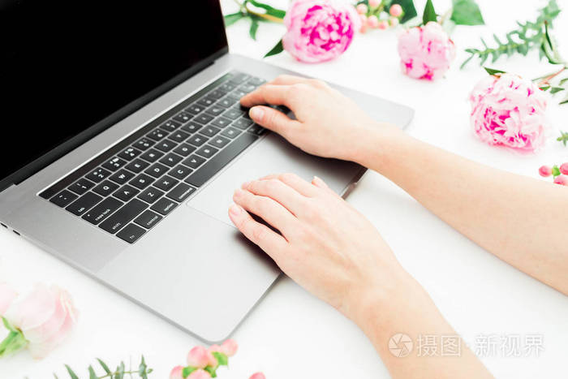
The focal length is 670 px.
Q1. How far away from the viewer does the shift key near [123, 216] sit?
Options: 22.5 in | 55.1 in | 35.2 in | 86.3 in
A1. 22.5 in

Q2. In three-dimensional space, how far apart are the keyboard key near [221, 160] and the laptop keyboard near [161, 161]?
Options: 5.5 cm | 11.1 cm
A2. 5.5 cm

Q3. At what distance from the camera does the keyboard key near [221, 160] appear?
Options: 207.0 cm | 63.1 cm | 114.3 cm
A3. 63.1 cm

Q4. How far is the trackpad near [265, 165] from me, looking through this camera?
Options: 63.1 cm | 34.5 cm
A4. 63.1 cm

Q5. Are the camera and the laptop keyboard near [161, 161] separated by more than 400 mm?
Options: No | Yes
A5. Yes

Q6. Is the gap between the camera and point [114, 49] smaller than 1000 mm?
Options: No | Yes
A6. Yes

